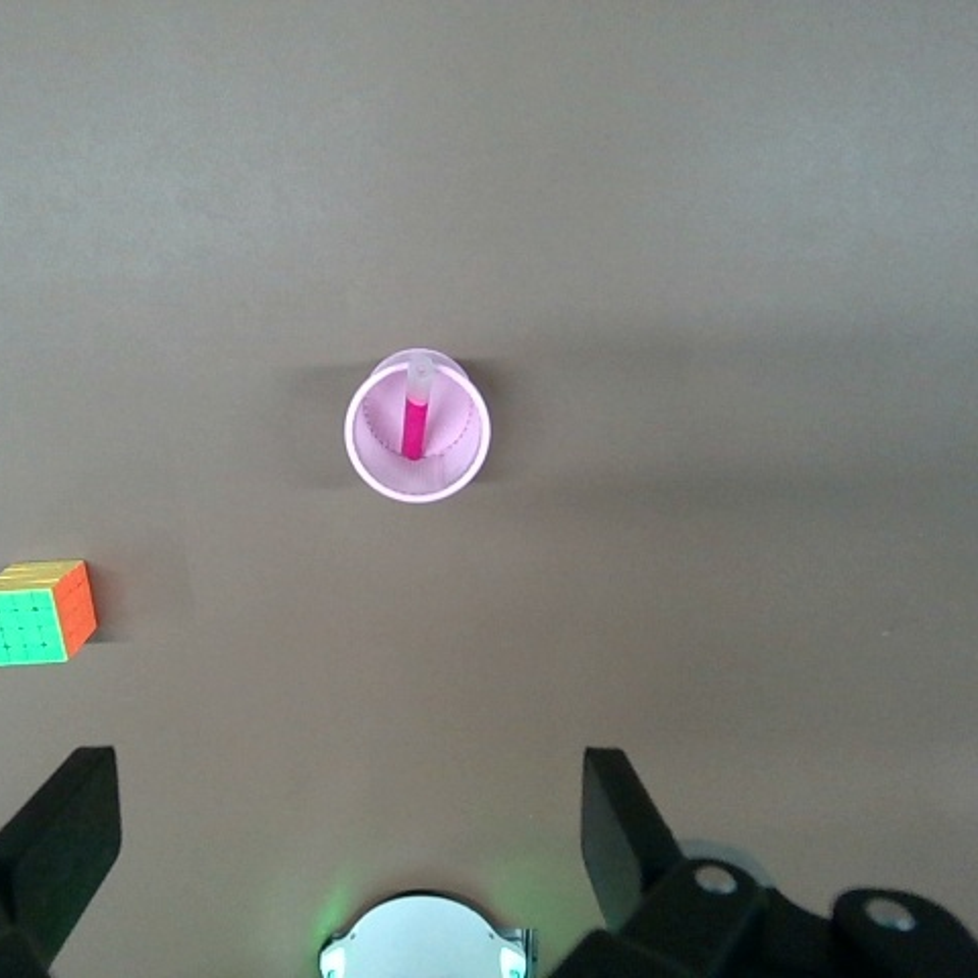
Need the vertical delta between the gripper's pointing axis and the pink marker at column 420, row 365 in end-effector coordinates. Round it. Say it as you would aloud.
Up by eleven centimetres.
Is the pink marker at column 420, row 365 left or right of the gripper, and by how much? Round it. Say it as you would aloud.
Right by two centimetres.
Looking down the gripper's axis, how far ahead of the tips is the pink marker at column 420, row 365? Round it. Say it as you would aloud.
Thirty-two centimetres.
